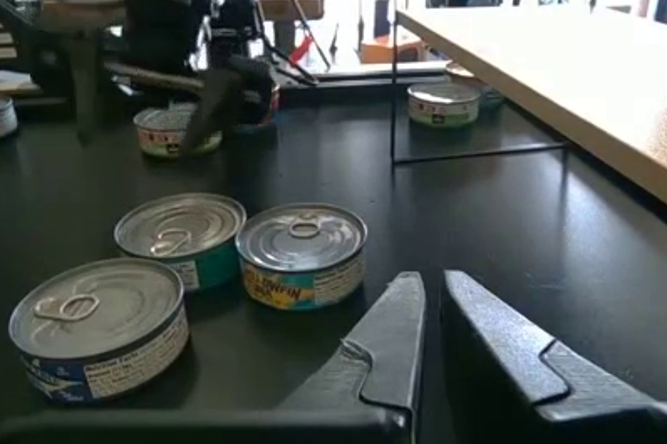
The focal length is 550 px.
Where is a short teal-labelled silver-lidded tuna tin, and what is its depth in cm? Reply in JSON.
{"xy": [178, 230], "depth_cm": 35.9}
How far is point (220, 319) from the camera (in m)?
0.323
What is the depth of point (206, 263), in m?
0.342
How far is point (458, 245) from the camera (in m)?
0.396
